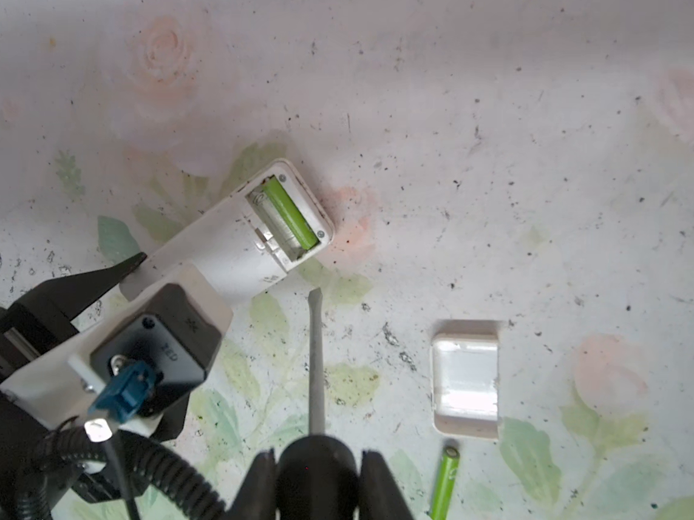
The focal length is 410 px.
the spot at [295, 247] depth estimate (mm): 239
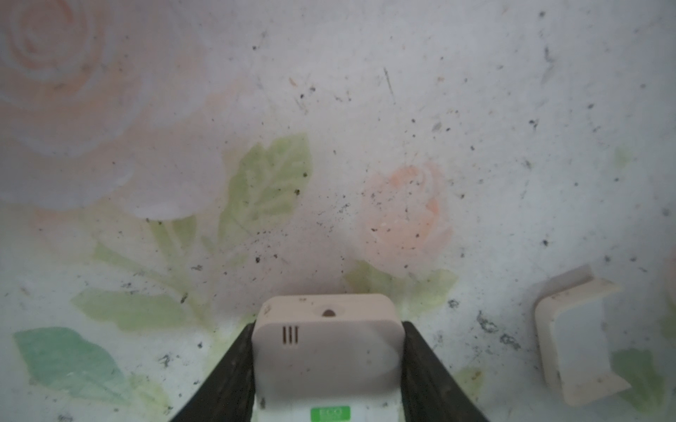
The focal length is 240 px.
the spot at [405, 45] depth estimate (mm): 95
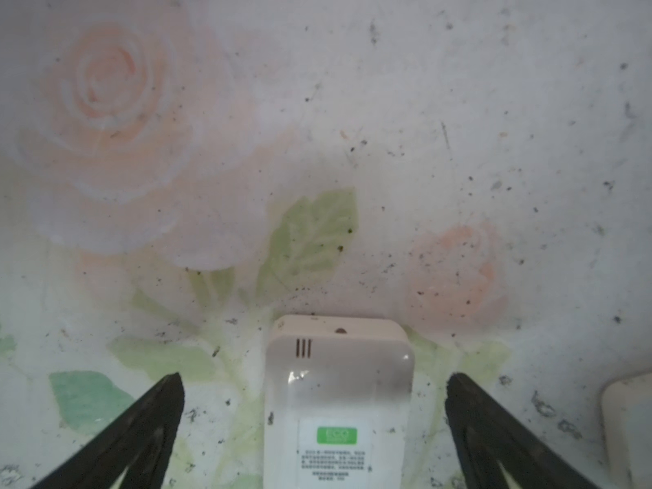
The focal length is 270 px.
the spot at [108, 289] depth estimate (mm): 111
